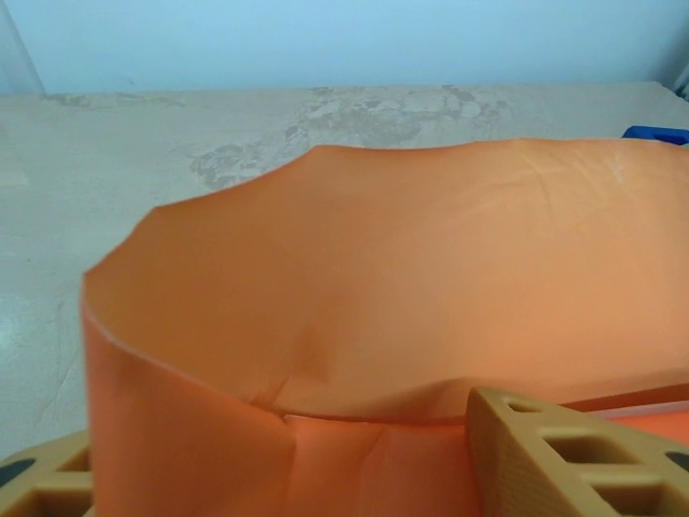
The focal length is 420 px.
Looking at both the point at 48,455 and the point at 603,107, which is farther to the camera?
the point at 603,107

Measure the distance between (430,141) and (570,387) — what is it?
1.258 feet

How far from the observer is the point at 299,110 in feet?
1.544

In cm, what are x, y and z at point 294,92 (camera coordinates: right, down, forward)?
(-5.4, -19.5, 49.9)

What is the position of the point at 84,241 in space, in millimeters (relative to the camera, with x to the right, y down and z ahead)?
(-195, -11, 317)

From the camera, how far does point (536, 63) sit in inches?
24.21

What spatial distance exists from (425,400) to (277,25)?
51.3cm

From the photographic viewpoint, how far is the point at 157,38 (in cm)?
47.8

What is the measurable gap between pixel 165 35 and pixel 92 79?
106 millimetres

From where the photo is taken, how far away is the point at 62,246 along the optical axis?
0.312 m

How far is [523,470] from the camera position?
2.56 inches

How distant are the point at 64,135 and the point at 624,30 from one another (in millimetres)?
751

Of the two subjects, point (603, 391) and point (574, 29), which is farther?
point (574, 29)

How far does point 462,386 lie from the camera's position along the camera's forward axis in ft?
0.323

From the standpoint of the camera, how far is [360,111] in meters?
0.480

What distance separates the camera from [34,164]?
0.371 metres

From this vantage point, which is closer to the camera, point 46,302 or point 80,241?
point 46,302

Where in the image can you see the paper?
(408,291)
